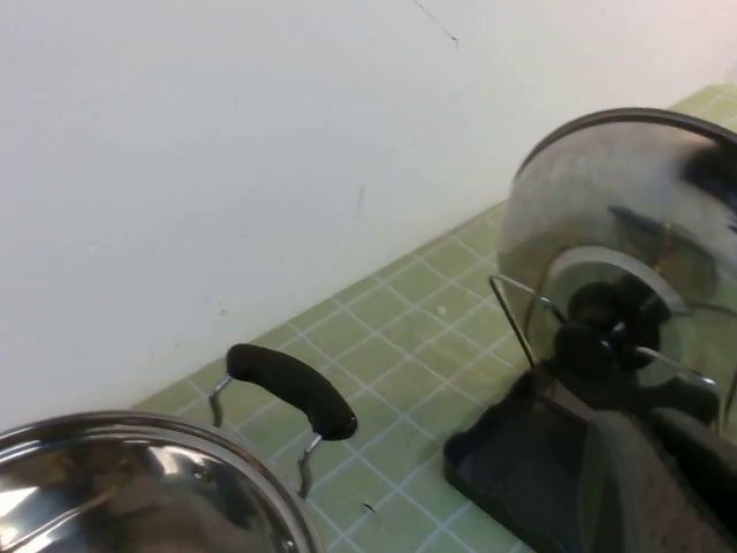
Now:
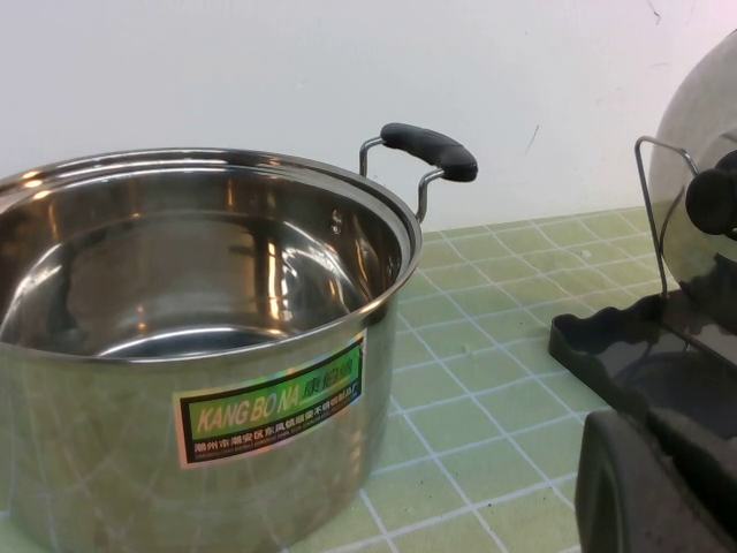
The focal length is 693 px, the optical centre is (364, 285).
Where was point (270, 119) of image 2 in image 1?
[67, 302]
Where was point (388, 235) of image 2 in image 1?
[278, 521]
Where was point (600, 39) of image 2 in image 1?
[406, 89]
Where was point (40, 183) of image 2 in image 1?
out of view
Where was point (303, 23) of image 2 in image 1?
[76, 194]
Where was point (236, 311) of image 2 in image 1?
out of view
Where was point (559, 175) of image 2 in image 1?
[393, 224]
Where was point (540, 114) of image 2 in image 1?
[363, 179]
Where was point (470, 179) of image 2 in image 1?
[351, 436]
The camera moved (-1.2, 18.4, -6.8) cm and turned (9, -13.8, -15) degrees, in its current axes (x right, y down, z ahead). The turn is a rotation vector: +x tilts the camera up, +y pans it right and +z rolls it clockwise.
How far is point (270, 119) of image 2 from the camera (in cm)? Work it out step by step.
Same point in image 1: (67, 302)
Lens distortion: small
With the camera's turn undone = (67, 302) rotated by (-9, 13.8, 15) degrees = (238, 354)
Disparity in y = 354 - 119 = 235 px
Pixels from centre = 354 - 285 = 69 px
Depth = (focal length * move down - pixels from centre * move ahead) / disparity = (693 * 18.4 - 69 * (-6.8)) / 235 = (12751.2 - (-469.2)) / 235 = 13220.4 / 235 = 56.3 cm
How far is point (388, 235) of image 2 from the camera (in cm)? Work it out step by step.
Same point in image 1: (278, 521)
Lens distortion: small
With the camera's turn undone = (278, 521) rotated by (-9, 13.8, 15) degrees = (368, 635)
Disparity in y = 635 - 235 = 400 px
Pixels from centre = 635 - 285 = 350 px
Depth = (focal length * move down - pixels from centre * move ahead) / disparity = (693 * 18.4 - 350 * (-6.8)) / 400 = (12751.2 - (-2380)) / 400 = 15131.2 / 400 = 37.8 cm
